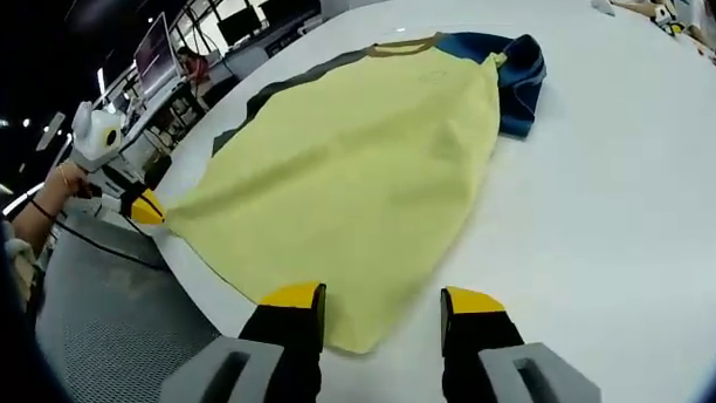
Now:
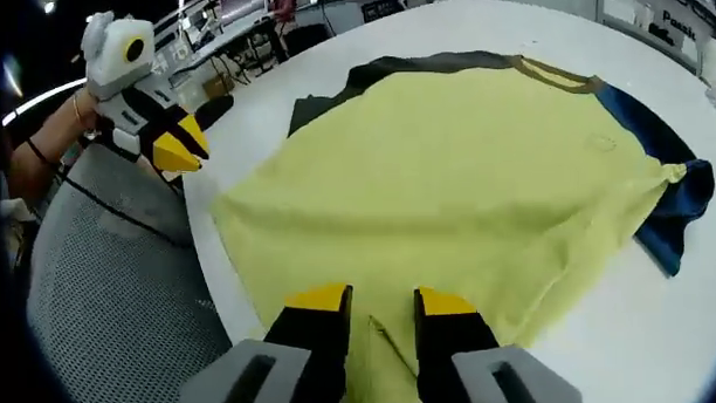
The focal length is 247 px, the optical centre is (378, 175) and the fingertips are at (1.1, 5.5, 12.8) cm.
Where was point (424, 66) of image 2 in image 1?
[298, 81]
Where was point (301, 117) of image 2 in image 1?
[218, 146]
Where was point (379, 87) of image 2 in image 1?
[265, 108]
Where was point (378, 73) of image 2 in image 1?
[264, 98]
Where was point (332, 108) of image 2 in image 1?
[237, 132]
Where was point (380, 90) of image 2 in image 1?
[267, 109]
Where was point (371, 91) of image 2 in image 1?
[260, 113]
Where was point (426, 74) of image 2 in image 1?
[297, 86]
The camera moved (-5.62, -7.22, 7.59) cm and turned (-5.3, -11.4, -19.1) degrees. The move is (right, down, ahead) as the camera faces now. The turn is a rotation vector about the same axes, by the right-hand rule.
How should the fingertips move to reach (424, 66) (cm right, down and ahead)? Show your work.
Same point in image 1: (298, 81)
Lens distortion: too large to triangulate
Estimated depth ~ 29.4 cm
Right of the camera ~ 5.9 cm
Down from the camera ~ -14.1 cm
From the fingertips = (right, down, depth) - fingertips = (5.9, -14.1, 29.4) - (1.1, 5.5, 12.8) = (4.8, -19.6, 16.6) cm
Between the fingers? no
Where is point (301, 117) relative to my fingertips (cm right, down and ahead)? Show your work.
Same point in image 1: (218, 146)
Lens distortion: too large to triangulate
Estimated depth ~ 27.8 cm
Right of the camera ~ -9.2 cm
Down from the camera ~ -6.8 cm
From the fingertips = (right, down, depth) - fingertips = (-9.2, -6.8, 27.8) - (1.1, 5.5, 12.8) = (-10.3, -12.3, 15.0) cm
Between the fingers? no
